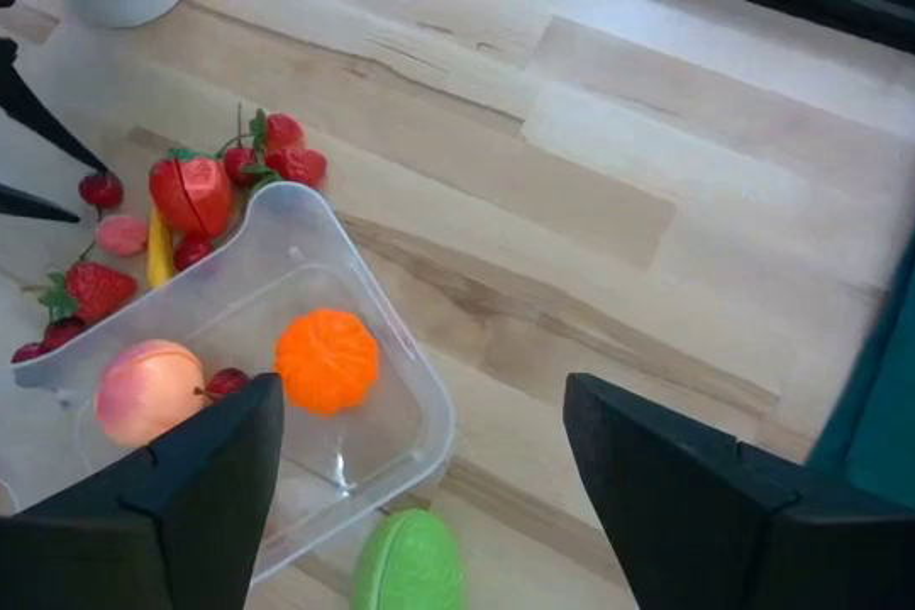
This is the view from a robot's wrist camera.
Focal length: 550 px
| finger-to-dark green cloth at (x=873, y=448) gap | 26.8 centimetres |
